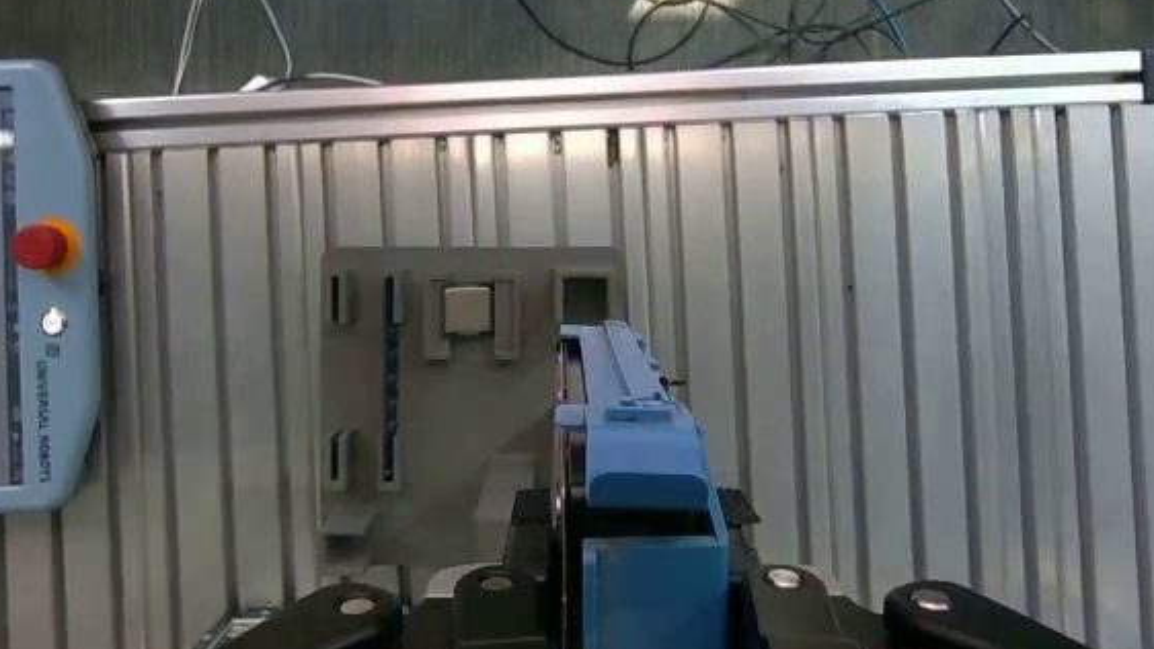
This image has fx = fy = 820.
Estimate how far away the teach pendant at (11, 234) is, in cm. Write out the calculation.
Actual size ≈ 29.5 cm
Edges: (11, 62), (11, 512)
Size in pixels = 512 - 62 = 450 px
Distance = focal length · actual size / size in pixels = 820 · 29.5 / 450 = 53.8 cm
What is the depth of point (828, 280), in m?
0.571
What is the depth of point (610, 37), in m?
1.422
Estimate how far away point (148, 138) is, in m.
0.567
